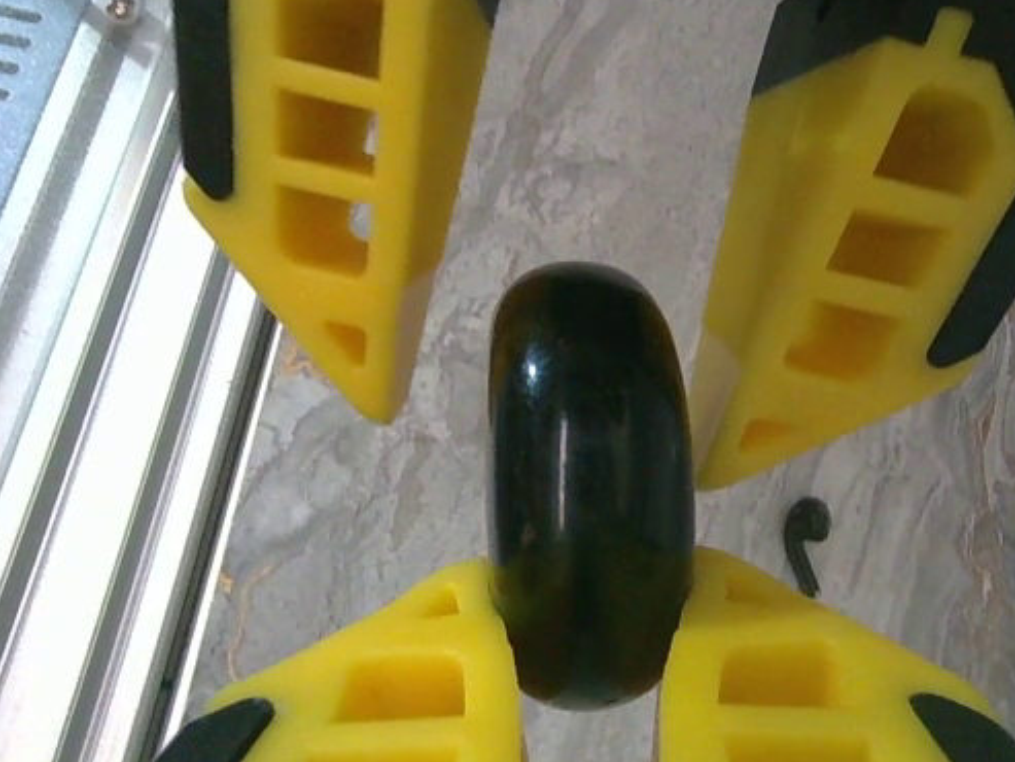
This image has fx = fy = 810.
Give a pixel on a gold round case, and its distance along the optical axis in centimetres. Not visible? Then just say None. None
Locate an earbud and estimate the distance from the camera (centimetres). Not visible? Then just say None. (x=806, y=520), 27.8 centimeters
